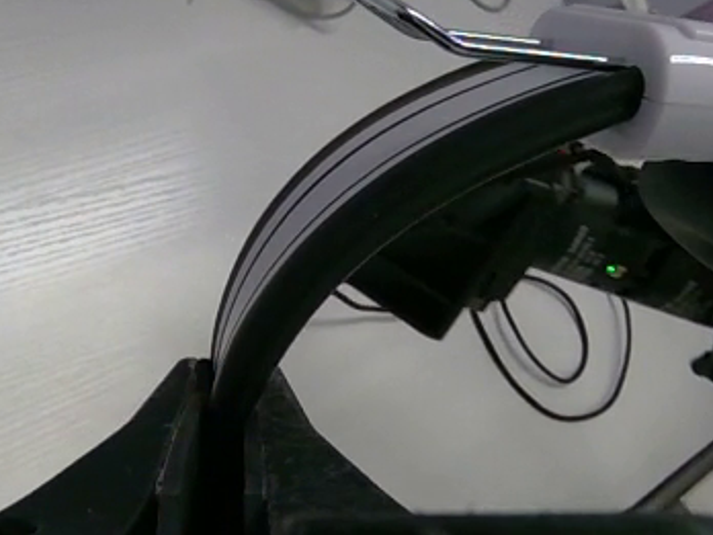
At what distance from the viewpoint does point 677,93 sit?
0.101 m

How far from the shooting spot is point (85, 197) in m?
0.495

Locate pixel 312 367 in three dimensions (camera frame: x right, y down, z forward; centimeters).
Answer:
(-3.2, 7.1, 56.2)

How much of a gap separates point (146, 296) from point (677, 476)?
523 mm

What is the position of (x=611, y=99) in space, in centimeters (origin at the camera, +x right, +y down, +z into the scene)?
(3.0, -2.0, 10.1)

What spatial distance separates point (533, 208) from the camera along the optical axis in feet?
1.081

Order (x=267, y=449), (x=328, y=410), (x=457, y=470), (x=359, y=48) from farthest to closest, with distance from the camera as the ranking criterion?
(x=359, y=48) → (x=457, y=470) → (x=328, y=410) → (x=267, y=449)

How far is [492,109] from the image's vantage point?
10.3 cm

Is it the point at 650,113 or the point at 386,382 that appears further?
the point at 386,382

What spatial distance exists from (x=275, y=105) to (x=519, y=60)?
0.508 m

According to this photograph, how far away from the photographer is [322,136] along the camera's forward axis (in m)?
0.621

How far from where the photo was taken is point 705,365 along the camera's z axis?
40.0cm

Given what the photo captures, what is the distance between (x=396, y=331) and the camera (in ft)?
2.016

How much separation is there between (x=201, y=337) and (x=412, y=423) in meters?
0.179

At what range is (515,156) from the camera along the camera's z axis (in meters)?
0.103

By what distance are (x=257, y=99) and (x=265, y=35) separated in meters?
0.056

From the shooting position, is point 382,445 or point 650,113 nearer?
point 650,113

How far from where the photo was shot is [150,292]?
50.6 cm

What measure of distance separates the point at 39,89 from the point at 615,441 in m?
0.551

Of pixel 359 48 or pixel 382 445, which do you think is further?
pixel 359 48

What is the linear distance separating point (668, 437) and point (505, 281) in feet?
1.577

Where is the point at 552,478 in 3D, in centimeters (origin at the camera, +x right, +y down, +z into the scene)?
(15.7, 17.1, 66.7)

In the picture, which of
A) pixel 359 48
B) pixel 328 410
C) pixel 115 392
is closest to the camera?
pixel 115 392
